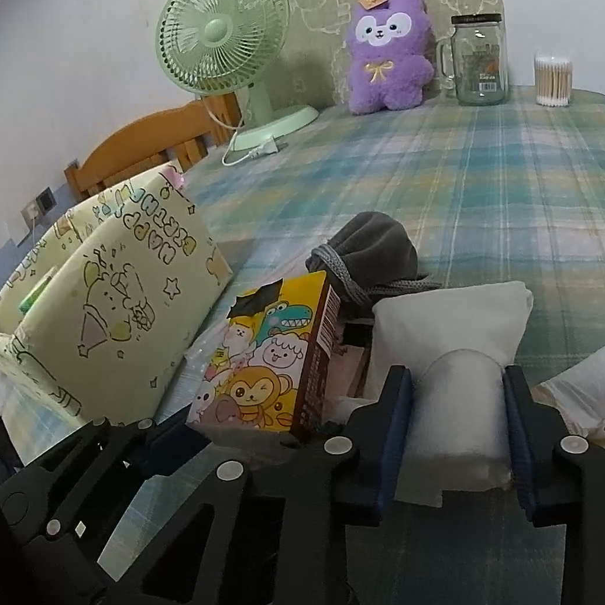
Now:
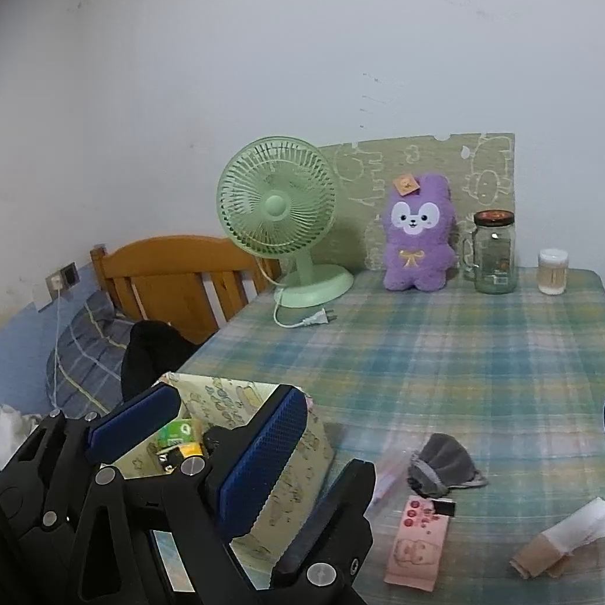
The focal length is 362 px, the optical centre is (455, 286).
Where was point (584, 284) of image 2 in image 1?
[593, 101]
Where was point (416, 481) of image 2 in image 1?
hidden
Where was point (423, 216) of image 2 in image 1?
[391, 25]
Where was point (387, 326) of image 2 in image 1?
[344, 140]
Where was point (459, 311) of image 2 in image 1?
[434, 119]
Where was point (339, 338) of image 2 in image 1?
[284, 160]
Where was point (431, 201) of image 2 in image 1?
[401, 11]
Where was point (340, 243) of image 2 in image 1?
[305, 81]
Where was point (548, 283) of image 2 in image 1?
[548, 92]
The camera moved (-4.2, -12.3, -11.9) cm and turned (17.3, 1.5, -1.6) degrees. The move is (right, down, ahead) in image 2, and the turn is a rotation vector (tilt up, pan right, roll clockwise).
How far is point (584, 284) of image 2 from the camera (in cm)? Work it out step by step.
Match in image 1: (593, 101)
Lens distortion: too large to triangulate
Depth ≈ 67.5 cm
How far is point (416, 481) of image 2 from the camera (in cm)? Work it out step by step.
Match in image 1: hidden, so can't triangulate
Depth ≈ 28.5 cm
